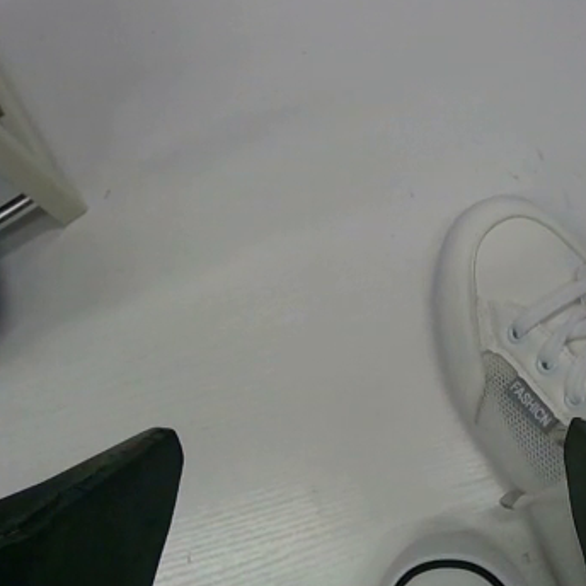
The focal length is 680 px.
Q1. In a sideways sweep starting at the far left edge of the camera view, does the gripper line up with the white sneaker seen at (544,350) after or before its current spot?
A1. after

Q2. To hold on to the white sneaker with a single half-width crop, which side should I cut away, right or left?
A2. left

